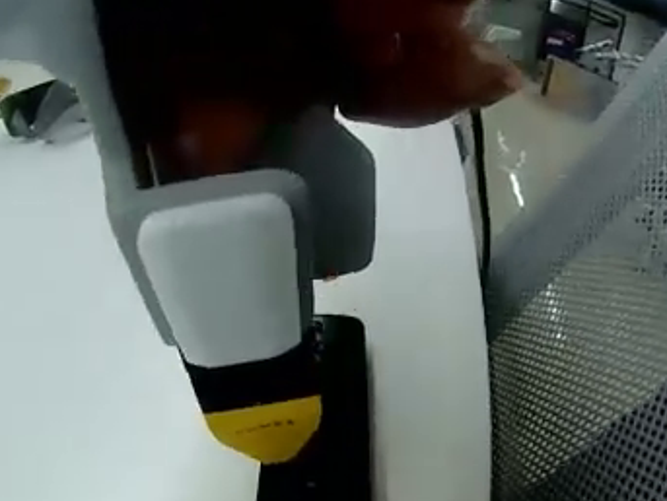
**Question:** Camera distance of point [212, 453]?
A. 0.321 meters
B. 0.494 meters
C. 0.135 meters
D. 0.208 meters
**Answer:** C

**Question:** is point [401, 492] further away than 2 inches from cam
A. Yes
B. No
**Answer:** A

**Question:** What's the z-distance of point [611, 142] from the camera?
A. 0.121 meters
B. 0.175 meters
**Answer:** B

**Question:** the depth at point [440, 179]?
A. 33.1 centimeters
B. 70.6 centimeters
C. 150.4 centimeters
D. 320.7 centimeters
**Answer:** A

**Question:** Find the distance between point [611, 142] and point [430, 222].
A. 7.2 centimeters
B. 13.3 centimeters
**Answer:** B

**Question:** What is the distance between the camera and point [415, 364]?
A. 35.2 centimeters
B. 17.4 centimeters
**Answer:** B

